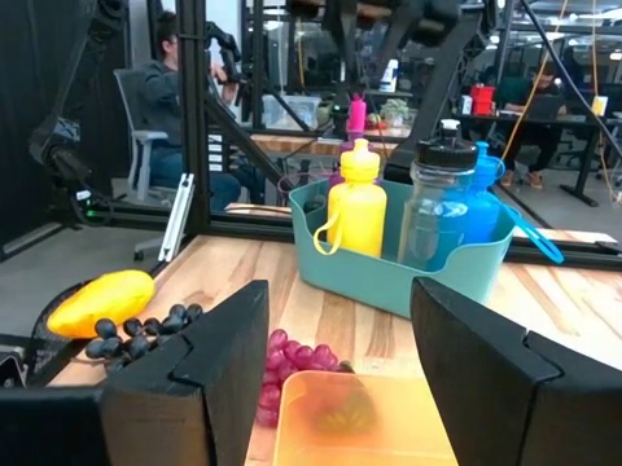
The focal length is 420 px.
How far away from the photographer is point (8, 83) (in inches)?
94.59

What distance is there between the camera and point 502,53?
4.103m

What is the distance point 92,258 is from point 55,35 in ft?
4.991

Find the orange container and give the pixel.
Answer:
(346, 417)

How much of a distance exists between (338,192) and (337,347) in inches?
7.05

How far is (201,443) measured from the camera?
0.188 feet

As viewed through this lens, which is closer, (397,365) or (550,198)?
(397,365)

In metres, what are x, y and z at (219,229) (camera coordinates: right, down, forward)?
(-0.157, -0.006, 0.725)

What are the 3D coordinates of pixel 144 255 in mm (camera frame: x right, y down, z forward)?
(-1006, 136, 2540)

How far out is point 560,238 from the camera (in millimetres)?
746

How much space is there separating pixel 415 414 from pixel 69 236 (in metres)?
2.948

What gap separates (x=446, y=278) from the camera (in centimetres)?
45.1

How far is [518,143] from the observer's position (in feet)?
13.108

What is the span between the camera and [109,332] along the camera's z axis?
0.383 metres

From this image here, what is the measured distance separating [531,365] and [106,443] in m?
0.057

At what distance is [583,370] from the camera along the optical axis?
6.1 centimetres

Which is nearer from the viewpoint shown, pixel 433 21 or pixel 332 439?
pixel 332 439

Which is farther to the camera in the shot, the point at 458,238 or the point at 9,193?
the point at 9,193
